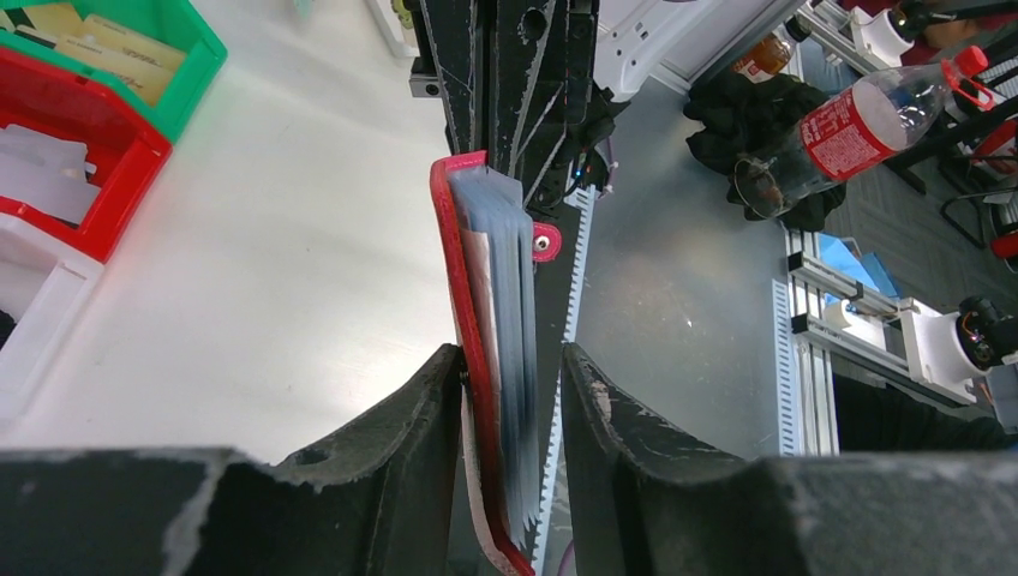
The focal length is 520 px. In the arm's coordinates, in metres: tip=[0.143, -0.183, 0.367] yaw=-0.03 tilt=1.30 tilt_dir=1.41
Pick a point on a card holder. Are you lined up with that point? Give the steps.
Card holder: at (461, 277)
Spot straight below the gripper: (343, 456)
Error right in the image ≈ -0.024 m, ignoring height (the point only appears right of the landing spot because of the viewpoint)
Error up in the image ≈ 0.009 m
Image right, in the arm's axes = (cos(yaw), sin(yaw)) = (cos(-0.03), sin(-0.03)) = (1.000, -0.030)
Image up, in the arm's axes = (-sin(yaw), cos(yaw)) = (0.030, 1.000)
Move = error right × image right + error up × image up = -0.024 × (1.000, -0.030) + 0.009 × (0.030, 1.000) = (-0.024, 0.010) m
Goal = tip + move = (0.143, -0.183) + (-0.024, 0.010) = (0.119, -0.173) m
Length of the move = √((-0.024)² + 0.010²) = 0.026 m
Lined up (within 0.02 m)? 0.026 ≥ 0.02, so no
